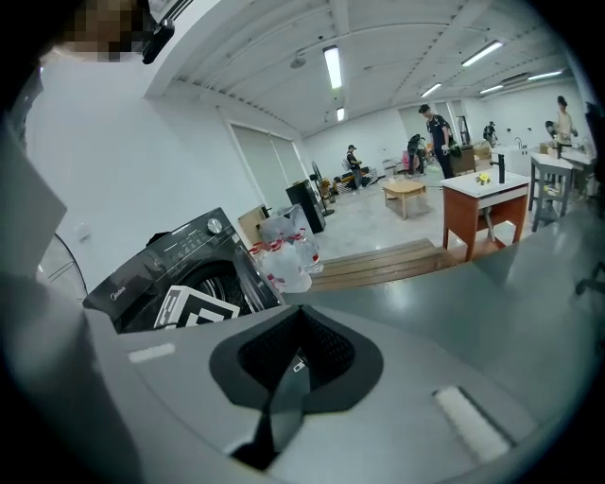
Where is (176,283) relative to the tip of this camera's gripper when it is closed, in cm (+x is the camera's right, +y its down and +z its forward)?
(-37.6, 8.7, 22.9)

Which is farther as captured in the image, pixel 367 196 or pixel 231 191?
pixel 367 196

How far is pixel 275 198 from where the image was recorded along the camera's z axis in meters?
2.844

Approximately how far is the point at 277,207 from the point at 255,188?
802 mm

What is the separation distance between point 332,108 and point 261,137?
2522 millimetres

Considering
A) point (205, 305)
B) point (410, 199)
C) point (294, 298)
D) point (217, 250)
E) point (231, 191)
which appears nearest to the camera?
point (205, 305)

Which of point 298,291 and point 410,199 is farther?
point 410,199

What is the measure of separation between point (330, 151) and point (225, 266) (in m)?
5.951

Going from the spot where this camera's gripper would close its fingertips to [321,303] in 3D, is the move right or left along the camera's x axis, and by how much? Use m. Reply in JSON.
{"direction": "right", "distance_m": 0.140}

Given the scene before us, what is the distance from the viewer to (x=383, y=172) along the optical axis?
15.872ft

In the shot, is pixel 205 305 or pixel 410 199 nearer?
pixel 205 305

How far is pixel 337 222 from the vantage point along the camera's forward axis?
9.664ft

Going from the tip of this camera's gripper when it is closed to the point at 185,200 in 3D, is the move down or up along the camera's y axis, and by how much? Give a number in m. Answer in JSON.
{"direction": "up", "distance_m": 0.385}

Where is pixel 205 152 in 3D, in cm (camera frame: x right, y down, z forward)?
(-113.7, -98.2, 133.2)

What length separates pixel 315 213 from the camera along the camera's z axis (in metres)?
2.729

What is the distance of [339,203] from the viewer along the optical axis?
4.206 metres

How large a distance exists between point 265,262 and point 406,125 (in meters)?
6.685

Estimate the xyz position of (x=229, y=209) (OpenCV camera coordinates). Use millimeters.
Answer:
(-867, -322, 1551)

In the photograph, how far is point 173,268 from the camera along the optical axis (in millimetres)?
341

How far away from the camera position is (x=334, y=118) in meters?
4.284

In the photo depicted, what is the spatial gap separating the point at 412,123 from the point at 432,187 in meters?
3.582

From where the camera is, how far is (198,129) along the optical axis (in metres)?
1.245

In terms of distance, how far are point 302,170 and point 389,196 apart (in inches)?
129.16

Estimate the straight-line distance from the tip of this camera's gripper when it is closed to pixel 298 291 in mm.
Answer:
1167

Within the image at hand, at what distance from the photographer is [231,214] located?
156.4 cm

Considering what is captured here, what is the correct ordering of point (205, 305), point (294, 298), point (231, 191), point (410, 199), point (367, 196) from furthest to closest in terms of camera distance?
point (367, 196), point (410, 199), point (231, 191), point (294, 298), point (205, 305)

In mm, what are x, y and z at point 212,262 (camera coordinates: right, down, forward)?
(-336, 94, 472)
